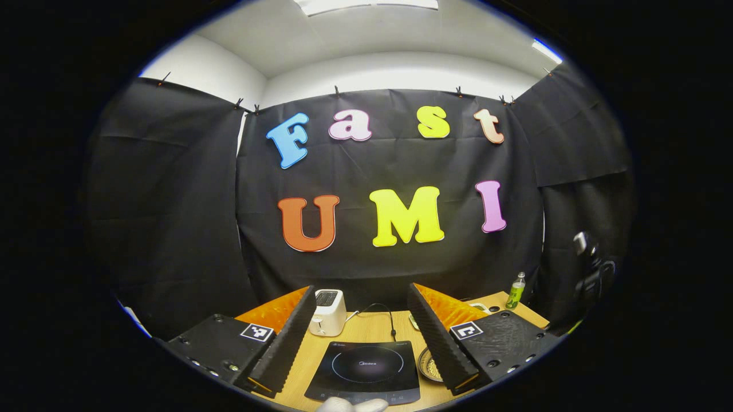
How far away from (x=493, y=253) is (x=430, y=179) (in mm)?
551

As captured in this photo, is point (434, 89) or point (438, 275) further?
point (434, 89)

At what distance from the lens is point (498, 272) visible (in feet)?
2.37

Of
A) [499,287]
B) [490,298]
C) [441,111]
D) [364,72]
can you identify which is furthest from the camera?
[364,72]

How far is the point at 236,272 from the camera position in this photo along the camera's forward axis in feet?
2.23

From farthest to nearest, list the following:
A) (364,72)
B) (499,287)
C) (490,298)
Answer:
(364,72) → (499,287) → (490,298)

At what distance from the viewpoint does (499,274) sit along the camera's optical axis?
2.349ft

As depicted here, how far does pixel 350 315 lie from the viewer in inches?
26.43

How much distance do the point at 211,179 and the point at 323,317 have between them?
0.83 meters

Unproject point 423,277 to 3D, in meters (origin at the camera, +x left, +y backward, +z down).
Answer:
(-0.274, -0.771, 0.368)

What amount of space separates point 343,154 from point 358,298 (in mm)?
786

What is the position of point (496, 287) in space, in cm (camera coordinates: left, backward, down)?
(-70.9, -70.5, 48.1)

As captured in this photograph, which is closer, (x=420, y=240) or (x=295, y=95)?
(x=420, y=240)

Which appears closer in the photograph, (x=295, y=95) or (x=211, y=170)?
(x=211, y=170)

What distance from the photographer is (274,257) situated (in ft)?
2.58

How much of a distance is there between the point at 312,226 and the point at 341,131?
55.5 cm

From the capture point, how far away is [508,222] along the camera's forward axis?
0.75m

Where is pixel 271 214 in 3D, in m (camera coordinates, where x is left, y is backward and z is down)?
(0.458, -0.816, 0.034)

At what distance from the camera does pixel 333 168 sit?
0.85 metres

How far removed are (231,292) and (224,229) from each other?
13.79 inches

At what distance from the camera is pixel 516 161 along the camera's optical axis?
76.8 centimetres

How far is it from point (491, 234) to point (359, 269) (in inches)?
26.86

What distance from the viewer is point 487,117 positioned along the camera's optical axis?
31.78 inches
